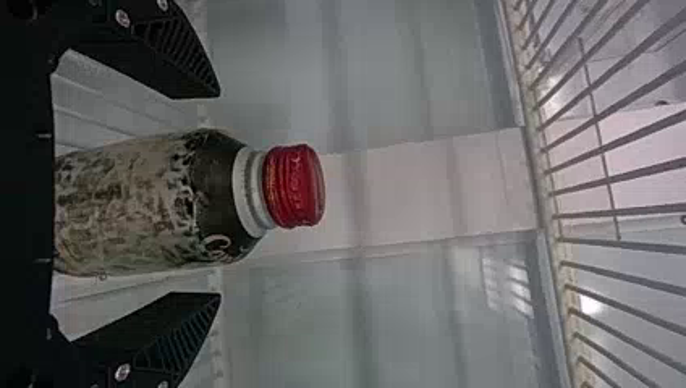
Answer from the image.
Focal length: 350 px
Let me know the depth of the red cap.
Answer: ~14.8 cm
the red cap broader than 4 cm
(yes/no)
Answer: no
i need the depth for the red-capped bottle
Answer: ~14.0 cm
